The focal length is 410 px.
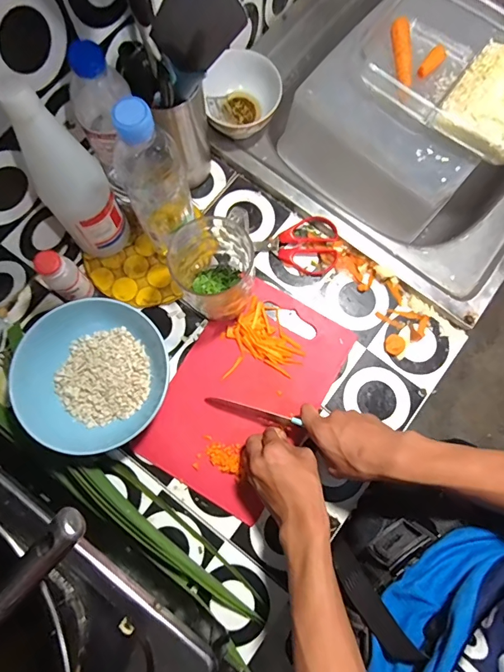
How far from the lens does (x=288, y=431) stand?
1.689ft

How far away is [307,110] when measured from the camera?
1.878ft

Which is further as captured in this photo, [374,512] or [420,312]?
[420,312]

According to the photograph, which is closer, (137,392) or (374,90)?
(137,392)

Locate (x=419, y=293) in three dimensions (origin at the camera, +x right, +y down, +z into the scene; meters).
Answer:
(0.227, -0.057, 0.556)

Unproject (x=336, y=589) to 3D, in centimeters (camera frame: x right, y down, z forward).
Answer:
(7.7, 23.1, 37.4)

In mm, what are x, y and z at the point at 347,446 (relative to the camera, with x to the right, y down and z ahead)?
(100, 116, 430)

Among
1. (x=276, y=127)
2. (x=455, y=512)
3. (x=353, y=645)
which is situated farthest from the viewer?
(x=276, y=127)

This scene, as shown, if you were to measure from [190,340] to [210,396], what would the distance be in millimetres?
79

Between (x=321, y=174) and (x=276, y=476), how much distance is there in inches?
18.27

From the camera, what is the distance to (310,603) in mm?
365

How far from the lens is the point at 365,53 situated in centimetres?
54.8

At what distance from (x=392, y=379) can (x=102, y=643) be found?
44.8 centimetres

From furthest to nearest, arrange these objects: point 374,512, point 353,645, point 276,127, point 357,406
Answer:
point 276,127, point 357,406, point 374,512, point 353,645

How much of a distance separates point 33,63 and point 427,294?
506 mm

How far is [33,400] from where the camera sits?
1.523 ft

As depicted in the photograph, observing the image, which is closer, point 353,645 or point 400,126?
point 353,645

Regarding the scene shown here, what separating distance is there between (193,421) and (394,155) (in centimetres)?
45.3

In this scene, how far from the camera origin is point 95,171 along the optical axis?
0.43 metres

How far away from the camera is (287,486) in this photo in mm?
430

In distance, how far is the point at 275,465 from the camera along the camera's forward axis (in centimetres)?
43.5

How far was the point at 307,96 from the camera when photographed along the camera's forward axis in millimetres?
568

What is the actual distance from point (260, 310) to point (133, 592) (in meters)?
0.34
